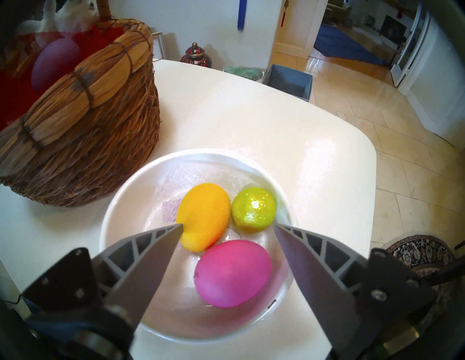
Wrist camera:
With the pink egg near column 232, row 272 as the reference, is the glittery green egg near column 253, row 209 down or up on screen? Up.
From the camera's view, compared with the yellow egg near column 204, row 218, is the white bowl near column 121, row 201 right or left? Left.
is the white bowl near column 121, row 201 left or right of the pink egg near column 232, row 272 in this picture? Left.
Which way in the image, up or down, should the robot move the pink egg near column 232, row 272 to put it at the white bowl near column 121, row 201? Up.
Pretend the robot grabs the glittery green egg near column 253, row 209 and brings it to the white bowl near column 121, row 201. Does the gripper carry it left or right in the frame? Left.
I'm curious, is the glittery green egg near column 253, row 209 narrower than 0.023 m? No.
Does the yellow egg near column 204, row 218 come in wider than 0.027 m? Yes.
